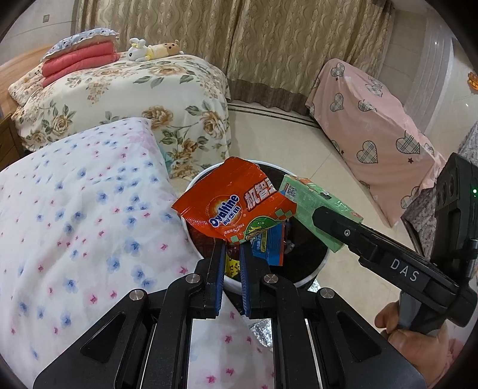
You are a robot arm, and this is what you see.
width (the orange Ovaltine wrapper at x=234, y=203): 5.0 cm
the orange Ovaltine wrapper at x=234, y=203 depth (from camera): 10.4 cm
